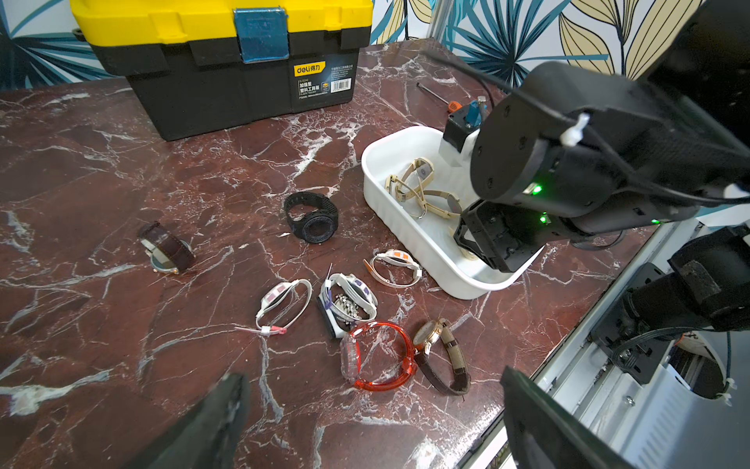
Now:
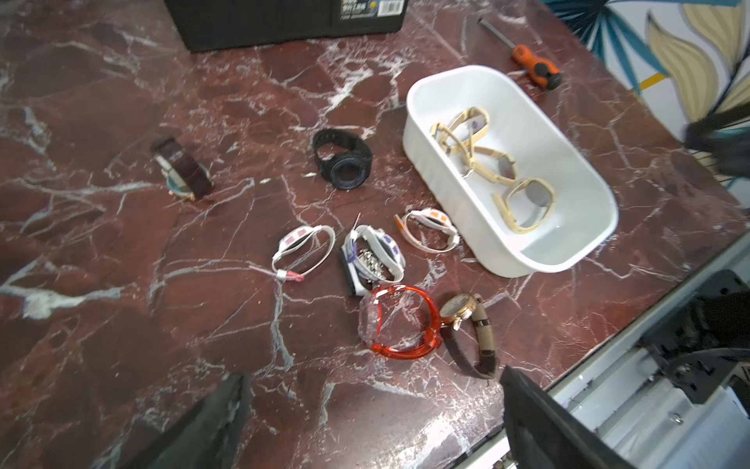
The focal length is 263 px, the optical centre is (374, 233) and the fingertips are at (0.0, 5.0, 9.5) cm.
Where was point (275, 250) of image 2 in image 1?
[258, 309]
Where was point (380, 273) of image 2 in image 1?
[356, 314]
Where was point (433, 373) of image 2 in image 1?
[414, 399]
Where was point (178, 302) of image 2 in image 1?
[167, 373]
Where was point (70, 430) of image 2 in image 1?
out of view
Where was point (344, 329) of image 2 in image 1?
[328, 372]
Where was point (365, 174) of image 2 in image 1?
[333, 228]
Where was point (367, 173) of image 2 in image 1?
[335, 226]
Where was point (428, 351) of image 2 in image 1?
[406, 378]
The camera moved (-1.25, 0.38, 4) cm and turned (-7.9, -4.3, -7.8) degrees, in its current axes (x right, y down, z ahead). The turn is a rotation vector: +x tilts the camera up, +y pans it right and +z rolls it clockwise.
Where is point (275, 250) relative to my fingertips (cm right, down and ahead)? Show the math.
In image 1: (258, 309)
Lens distortion: small
Without the rotation = (258, 309) rotated by (7.9, 4.3, 7.8) degrees = (277, 255)
Parallax in y = 255 - 250 = 5 px, too small to triangulate
Estimated depth ≈ 26.6 cm
Right of the camera = (x - centre x) · depth / focal length = (275 - 374) · 26.6 / 263 = -10.0 cm
Down from the camera = (y - centre y) · depth / focal length = (250 - 233) · 26.6 / 263 = 1.7 cm
From the fingertips = (right, down, depth) - fingertips = (-10.0, 1.7, 26.6) - (0.0, 5.0, 9.5) = (-10.0, -3.3, 17.1) cm
Between the fingers? no
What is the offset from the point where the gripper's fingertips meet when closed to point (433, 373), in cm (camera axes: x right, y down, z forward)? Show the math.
In image 1: (414, 399)
Lens distortion: small, but non-square pixels can throw off triangulation
Estimated depth ≈ 24.7 cm
Right of the camera ≈ 5.5 cm
Down from the camera ≈ 12.4 cm
From the fingertips = (right, down, depth) - fingertips = (5.5, 12.4, 24.7) - (0.0, 5.0, 9.5) = (5.5, 7.4, 15.2) cm
Between the fingers? no
